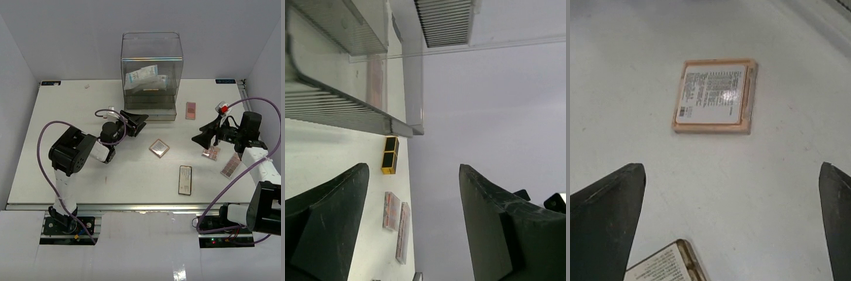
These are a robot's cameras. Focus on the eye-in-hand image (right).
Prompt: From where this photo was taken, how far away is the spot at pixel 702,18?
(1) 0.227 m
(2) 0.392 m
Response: (2) 0.392 m

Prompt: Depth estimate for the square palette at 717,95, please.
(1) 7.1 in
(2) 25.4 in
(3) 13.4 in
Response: (3) 13.4 in

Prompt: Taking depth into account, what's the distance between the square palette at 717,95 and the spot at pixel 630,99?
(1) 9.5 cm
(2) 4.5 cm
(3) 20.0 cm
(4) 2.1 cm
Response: (1) 9.5 cm

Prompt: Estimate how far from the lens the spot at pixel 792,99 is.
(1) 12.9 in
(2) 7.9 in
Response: (1) 12.9 in

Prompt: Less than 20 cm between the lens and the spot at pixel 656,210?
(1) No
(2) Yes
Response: (1) No

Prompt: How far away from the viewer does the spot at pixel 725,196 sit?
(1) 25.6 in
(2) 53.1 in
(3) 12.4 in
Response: (3) 12.4 in

